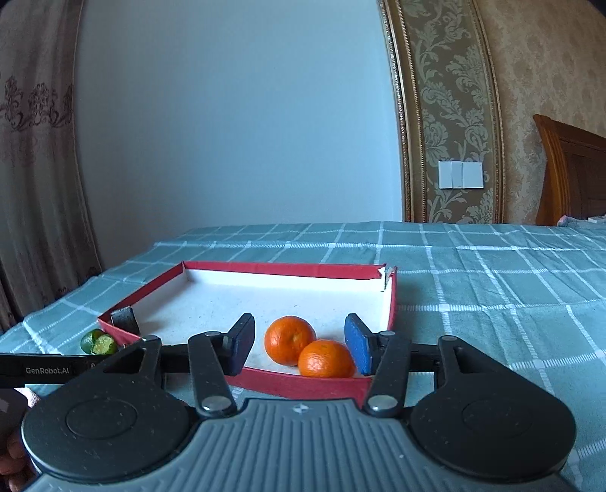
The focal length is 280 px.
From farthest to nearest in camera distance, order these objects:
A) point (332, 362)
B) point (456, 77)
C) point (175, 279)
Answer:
1. point (456, 77)
2. point (175, 279)
3. point (332, 362)

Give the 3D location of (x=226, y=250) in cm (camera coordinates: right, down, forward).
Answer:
(-15.5, -0.4, 58.6)

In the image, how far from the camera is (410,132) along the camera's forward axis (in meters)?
0.75

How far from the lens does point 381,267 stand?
339 millimetres

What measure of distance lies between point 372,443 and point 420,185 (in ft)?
2.88

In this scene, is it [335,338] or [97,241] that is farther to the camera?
[97,241]

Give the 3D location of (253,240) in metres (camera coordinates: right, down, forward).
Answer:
(-0.102, -0.026, 0.628)

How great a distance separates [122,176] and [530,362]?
123.2 centimetres

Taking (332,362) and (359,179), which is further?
(359,179)

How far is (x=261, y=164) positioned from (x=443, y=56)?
0.72m

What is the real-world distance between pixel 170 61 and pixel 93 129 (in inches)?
16.77

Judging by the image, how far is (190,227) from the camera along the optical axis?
0.91 m

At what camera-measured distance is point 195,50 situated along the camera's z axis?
0.77 metres

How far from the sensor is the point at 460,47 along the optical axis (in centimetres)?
65.1

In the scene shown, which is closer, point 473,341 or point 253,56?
point 473,341

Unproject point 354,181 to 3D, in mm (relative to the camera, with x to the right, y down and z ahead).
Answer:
(175, -229, 881)

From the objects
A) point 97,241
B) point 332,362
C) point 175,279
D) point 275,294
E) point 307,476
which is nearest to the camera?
point 307,476

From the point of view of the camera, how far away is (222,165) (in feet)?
2.96

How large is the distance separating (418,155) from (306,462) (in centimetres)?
88.5

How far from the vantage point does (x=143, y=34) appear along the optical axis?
74.4cm

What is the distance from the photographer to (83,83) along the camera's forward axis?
0.78 m

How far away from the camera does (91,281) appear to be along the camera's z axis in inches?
18.93

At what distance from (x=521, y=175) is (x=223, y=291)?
1115 millimetres
